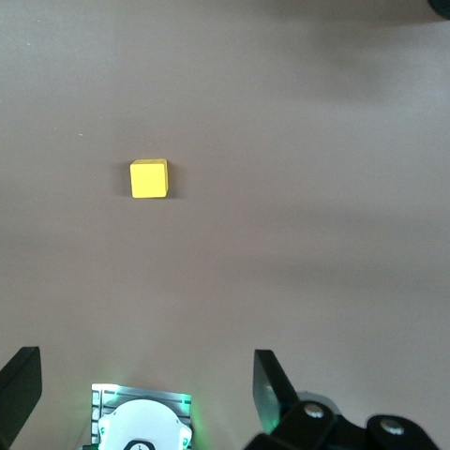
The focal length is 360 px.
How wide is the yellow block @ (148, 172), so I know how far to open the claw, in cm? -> about 5.3 centimetres
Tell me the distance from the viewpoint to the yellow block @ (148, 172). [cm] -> about 52.3 centimetres
